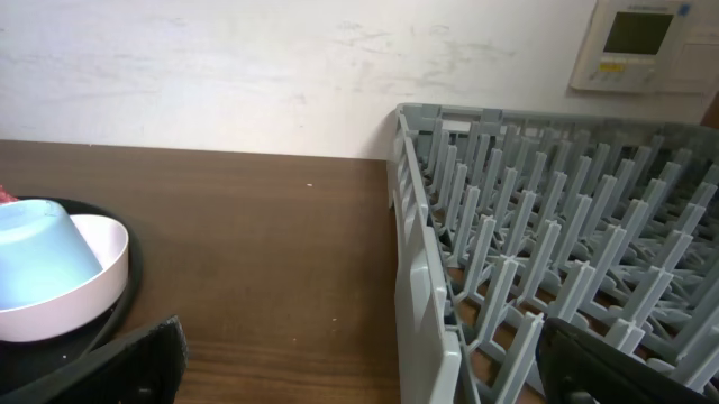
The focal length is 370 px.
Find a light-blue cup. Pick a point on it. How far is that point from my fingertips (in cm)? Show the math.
Where the fingertips would meet: pixel (355, 334), depth ≈ 9.5 cm
Light-blue cup: pixel (48, 262), depth ≈ 26.5 cm
Forward = object depth - fingertip depth = 26.5 - 9.5 = 17.0 cm
Right of the fingertips ≈ -22.5 cm
Down from the fingertips ≈ 1.0 cm
Total distance = sqrt(forward^2 + right^2 + down^2) = sqrt(17.0^2 + (-22.5)^2 + 1.0^2) = 28.2 cm
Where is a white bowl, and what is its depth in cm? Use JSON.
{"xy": [38, 321], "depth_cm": 26.0}
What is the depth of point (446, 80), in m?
0.556
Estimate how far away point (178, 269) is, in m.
0.361
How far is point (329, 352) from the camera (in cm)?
28.7
